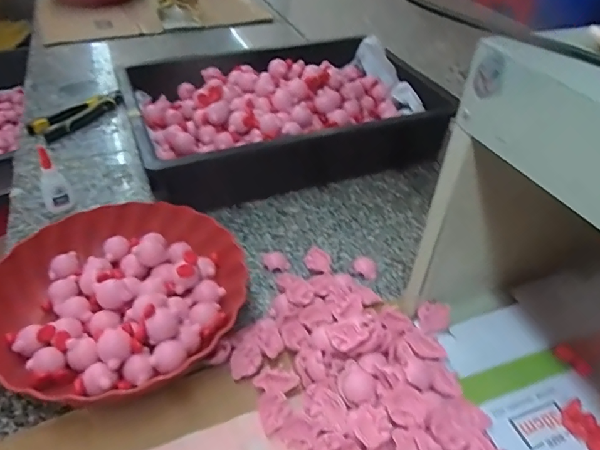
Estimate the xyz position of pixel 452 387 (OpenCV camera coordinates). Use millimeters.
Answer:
(127, 135, 393)

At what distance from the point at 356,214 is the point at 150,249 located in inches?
10.34

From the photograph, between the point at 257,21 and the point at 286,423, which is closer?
the point at 286,423

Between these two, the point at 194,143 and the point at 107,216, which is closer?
the point at 107,216

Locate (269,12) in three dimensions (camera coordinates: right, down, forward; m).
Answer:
(-0.072, -0.511, 1.134)

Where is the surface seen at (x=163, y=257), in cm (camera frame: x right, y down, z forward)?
(-14.3, 3.4, 49.5)

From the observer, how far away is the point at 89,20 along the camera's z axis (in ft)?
3.643

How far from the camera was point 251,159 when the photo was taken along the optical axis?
0.579m

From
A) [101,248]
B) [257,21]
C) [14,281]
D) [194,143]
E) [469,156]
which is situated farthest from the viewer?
[257,21]

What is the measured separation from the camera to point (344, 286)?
1.628 ft

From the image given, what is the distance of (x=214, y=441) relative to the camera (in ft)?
1.239

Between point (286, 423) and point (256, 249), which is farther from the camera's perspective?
point (256, 249)

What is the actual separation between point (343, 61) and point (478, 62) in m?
0.546

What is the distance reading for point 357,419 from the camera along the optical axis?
372 millimetres

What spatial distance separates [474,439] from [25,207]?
55.6 cm

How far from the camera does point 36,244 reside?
483 millimetres

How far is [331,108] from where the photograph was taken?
65.3cm

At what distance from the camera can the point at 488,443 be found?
36.2cm

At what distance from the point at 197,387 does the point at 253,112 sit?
0.361 m

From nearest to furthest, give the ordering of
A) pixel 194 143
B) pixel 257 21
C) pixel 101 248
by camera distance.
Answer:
1. pixel 101 248
2. pixel 194 143
3. pixel 257 21

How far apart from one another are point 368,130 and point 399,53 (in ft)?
2.048

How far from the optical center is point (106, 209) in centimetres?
52.5

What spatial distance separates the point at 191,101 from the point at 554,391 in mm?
550
